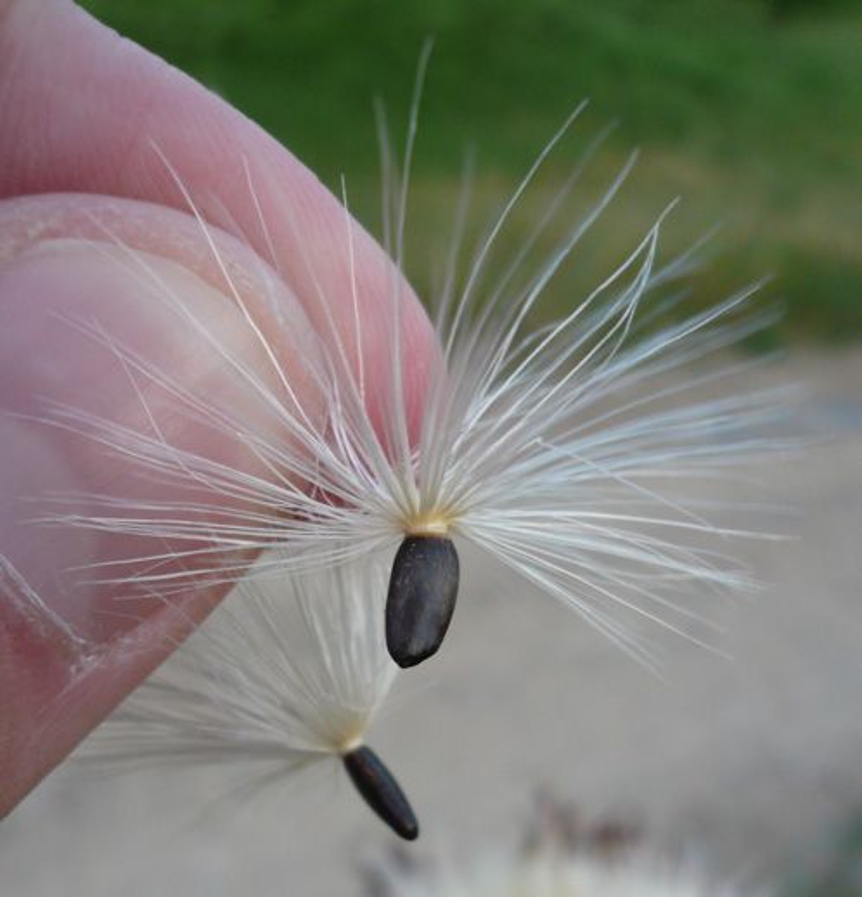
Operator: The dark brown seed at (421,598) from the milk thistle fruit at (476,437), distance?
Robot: 1.6 cm
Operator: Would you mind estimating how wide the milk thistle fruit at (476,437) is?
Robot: 3.8 cm
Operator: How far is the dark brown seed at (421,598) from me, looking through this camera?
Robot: 7.9 cm
